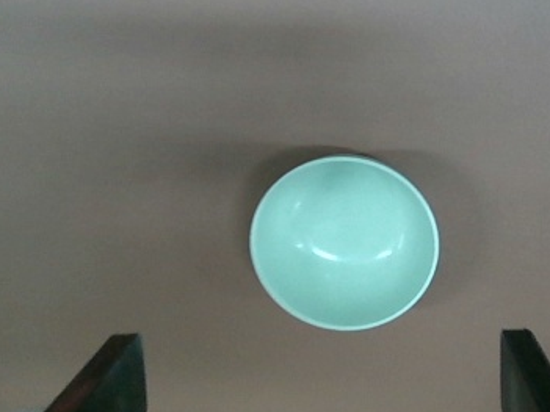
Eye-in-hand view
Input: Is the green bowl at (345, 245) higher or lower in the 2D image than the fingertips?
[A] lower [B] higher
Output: B
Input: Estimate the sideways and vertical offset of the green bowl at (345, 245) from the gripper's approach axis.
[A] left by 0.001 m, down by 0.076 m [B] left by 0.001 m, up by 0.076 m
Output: A
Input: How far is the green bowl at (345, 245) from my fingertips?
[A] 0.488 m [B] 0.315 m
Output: B
